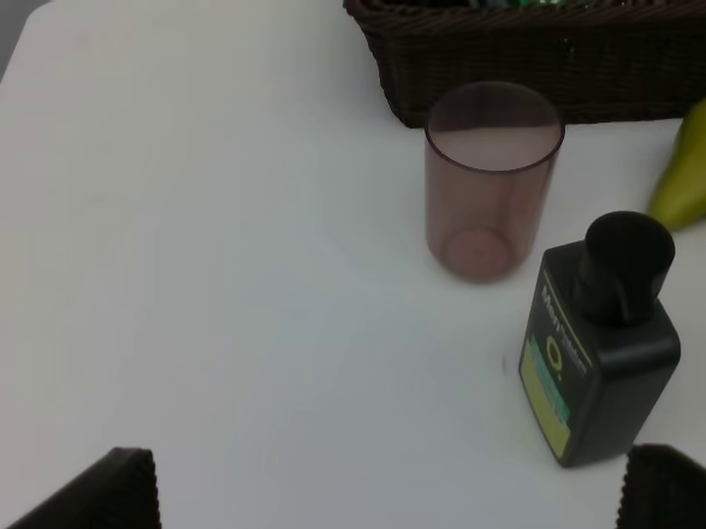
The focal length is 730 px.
(1) If a grasp were aimed at the exact centre of this view, on which side of the dark green pump bottle near (599, 343) would the gripper close, right or left? Format: JSON
Solution: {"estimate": "left"}
(2) After mirroring the image horizontally, which of the two has the smaller x coordinate, the dark green pump bottle near (599, 343) or the translucent pink cup near (493, 180)? Format: JSON
Solution: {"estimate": "the dark green pump bottle"}
(3) If horizontal pixel positions are counted from the image's left edge, is the translucent pink cup near (493, 180)'s value larger or smaller than the gripper's? Format: JSON
Solution: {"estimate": "larger"}
